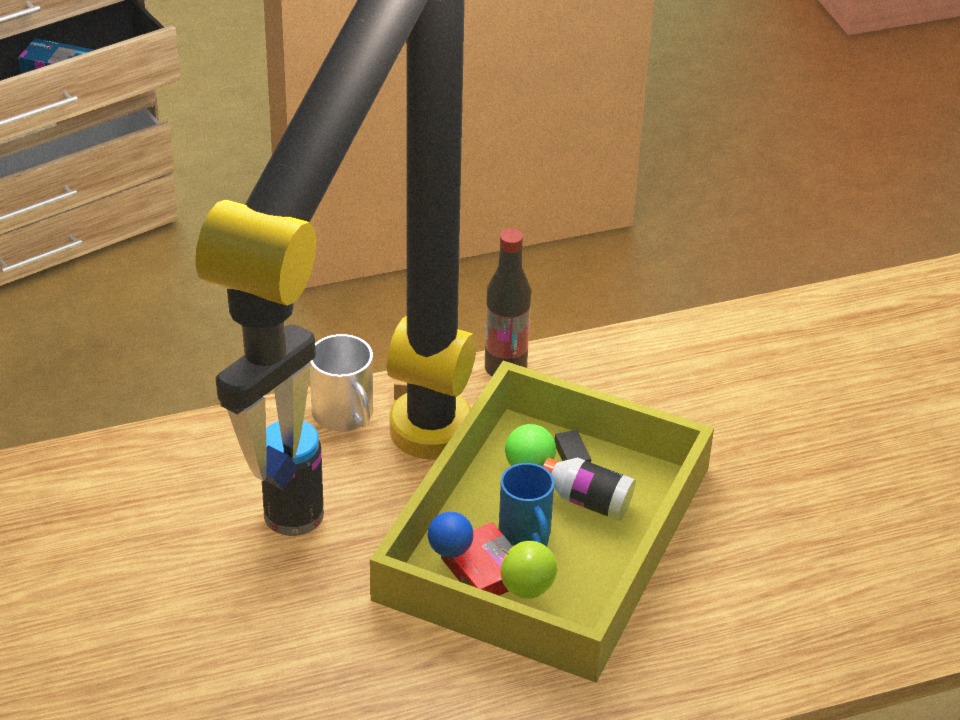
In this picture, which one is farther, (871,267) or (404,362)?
(871,267)

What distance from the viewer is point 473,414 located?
2628mm

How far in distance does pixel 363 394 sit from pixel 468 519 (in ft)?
0.713

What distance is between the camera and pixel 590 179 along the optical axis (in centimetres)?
404.3

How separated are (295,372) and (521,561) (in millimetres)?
461

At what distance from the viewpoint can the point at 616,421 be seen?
2.669 meters

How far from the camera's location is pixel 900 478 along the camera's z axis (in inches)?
104.96

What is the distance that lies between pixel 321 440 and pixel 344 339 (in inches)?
5.47

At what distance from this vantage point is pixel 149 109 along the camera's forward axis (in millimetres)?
4042

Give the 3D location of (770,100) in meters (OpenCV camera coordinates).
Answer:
(0.652, -0.582, 4.522)

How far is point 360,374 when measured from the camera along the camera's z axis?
2.652 metres

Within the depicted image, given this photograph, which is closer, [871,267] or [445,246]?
[445,246]

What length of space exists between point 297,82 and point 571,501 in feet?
4.442

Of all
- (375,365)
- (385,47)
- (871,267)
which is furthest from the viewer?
(871,267)

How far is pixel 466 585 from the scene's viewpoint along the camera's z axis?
2406 millimetres

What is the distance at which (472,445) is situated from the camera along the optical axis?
8.674 ft

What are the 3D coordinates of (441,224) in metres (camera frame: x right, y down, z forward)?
(-0.046, -0.164, 2.434)
